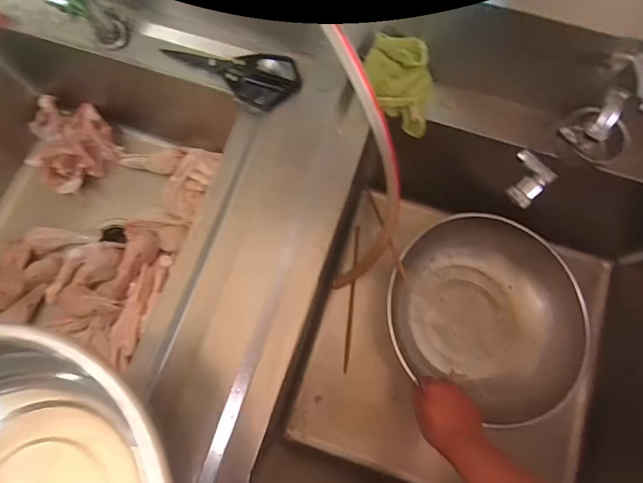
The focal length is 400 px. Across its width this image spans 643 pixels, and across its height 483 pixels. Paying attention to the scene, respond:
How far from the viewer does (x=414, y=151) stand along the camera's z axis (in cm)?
75.4

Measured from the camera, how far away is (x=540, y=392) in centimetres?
69.4

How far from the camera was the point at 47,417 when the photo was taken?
0.431m

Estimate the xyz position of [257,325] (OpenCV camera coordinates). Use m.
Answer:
(-0.076, 0.100, 0.475)

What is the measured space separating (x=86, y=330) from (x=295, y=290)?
493 millimetres

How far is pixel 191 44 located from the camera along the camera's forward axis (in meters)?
0.618

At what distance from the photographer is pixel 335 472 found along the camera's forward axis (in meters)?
0.685

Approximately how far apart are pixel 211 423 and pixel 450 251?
1.729 feet

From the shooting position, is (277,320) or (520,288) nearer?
(277,320)

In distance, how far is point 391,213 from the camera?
63.0 centimetres

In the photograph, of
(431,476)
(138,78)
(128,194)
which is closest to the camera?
(431,476)

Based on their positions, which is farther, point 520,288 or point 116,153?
point 116,153

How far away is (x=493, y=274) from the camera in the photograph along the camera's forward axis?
0.750m

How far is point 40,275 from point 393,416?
2.335 ft

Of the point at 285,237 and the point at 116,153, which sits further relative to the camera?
the point at 116,153

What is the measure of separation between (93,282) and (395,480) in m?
0.650

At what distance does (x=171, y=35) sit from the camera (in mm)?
619

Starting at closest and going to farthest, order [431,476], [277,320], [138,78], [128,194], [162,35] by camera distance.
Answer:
[277,320]
[162,35]
[431,476]
[138,78]
[128,194]

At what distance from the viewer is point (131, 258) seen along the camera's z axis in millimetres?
730

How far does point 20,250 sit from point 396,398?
0.769 m

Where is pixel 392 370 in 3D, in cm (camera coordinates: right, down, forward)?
(13.1, 23.8, 73.9)

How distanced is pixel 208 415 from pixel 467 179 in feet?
1.839

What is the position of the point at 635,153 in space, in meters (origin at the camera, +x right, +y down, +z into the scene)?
(0.502, -0.141, 0.640)
